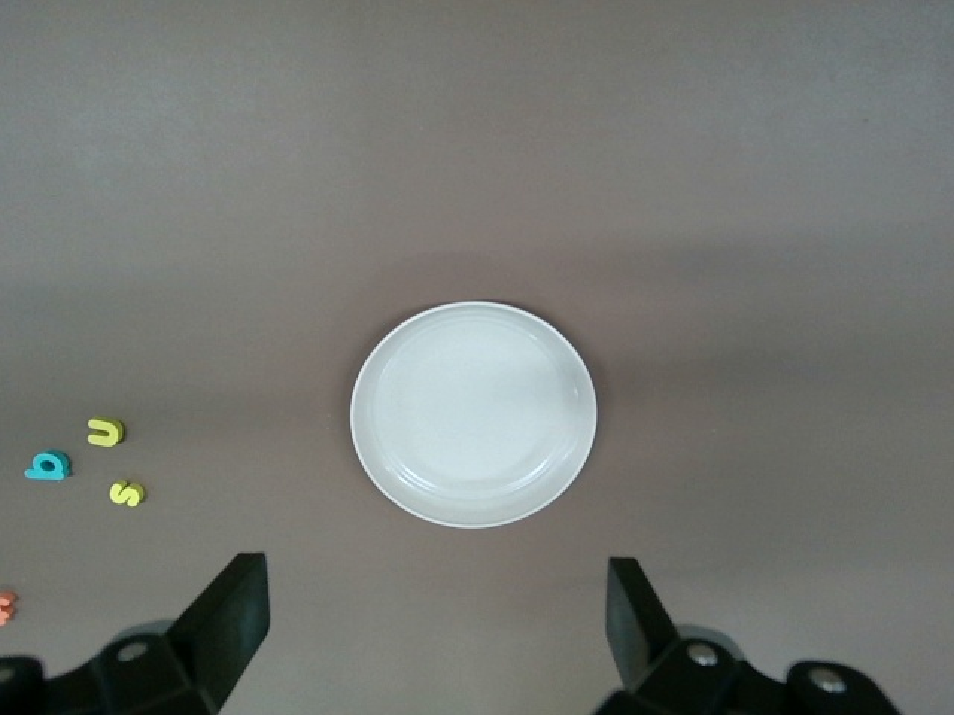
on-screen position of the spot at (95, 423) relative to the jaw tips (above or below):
above
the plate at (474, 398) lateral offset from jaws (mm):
right by 9
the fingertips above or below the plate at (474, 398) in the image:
below
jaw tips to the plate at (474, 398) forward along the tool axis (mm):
316
